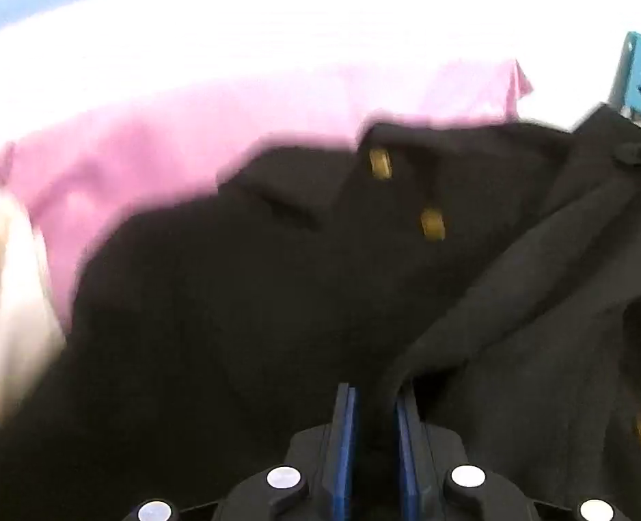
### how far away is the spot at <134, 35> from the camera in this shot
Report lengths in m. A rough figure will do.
~0.28 meters

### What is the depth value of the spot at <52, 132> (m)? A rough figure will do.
~0.28 meters

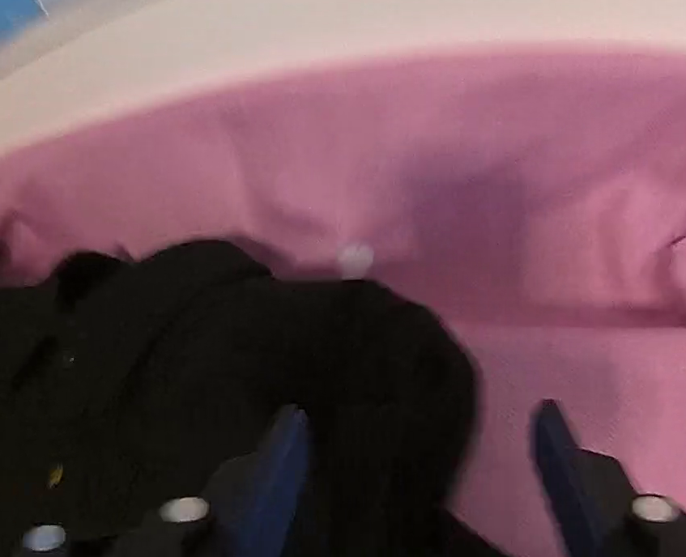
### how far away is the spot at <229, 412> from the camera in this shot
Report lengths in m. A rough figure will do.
~0.18 meters

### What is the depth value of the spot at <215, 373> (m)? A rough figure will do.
~0.19 meters

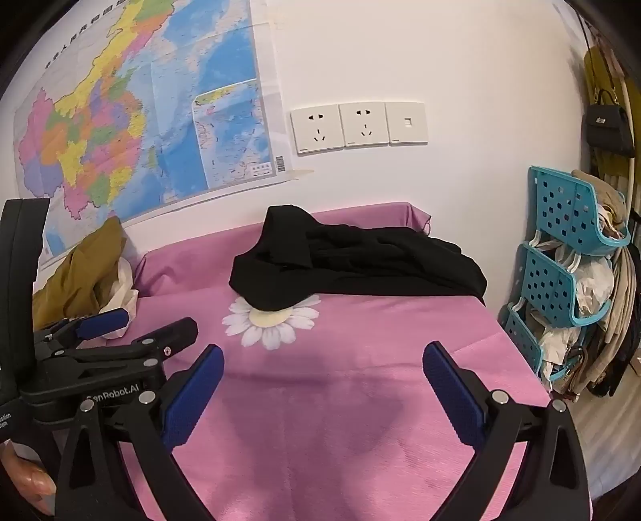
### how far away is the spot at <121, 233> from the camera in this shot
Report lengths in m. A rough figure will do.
~0.41 meters

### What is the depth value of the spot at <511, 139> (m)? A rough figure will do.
~0.42 meters

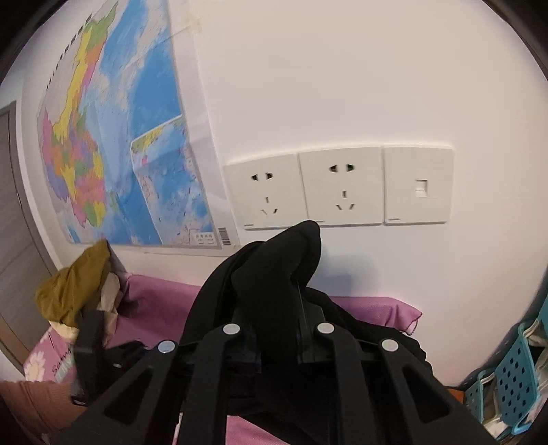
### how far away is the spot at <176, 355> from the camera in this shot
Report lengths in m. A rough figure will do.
~0.06 meters

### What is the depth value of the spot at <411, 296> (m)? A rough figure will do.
~0.26 meters

